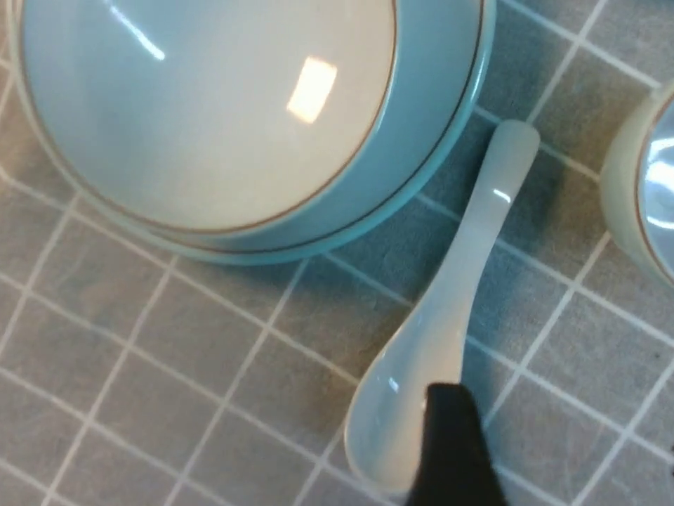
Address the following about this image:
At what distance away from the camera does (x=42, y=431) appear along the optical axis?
0.933ft

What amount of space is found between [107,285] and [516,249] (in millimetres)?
171

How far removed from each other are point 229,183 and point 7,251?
0.118 m

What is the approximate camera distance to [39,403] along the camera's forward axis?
0.283 m

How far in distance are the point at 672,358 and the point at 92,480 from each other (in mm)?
250

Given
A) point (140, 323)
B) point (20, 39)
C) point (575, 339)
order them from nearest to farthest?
point (20, 39) → point (575, 339) → point (140, 323)

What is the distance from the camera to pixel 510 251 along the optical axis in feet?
0.826

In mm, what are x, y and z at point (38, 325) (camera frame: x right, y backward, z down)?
(-129, -279, 31)

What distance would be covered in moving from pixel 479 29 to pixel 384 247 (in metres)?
0.088

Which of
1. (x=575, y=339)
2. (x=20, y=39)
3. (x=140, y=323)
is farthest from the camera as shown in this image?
(x=140, y=323)

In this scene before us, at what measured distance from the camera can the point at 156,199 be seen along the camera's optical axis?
22.2cm

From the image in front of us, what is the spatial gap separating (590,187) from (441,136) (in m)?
0.063

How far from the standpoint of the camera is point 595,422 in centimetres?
25.4

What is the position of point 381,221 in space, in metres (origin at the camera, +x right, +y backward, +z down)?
(0.017, -0.237, -0.012)

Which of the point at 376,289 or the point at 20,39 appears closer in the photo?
the point at 20,39

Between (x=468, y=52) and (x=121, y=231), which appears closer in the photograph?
(x=468, y=52)

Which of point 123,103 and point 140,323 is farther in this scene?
point 140,323

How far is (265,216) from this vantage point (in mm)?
212

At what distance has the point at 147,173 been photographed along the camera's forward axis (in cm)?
22.7

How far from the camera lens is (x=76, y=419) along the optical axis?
28.2cm

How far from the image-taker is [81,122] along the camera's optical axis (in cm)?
22.6

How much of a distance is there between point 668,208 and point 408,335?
0.110m

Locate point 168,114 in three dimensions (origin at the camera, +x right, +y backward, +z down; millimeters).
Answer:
(-60, -230, -49)
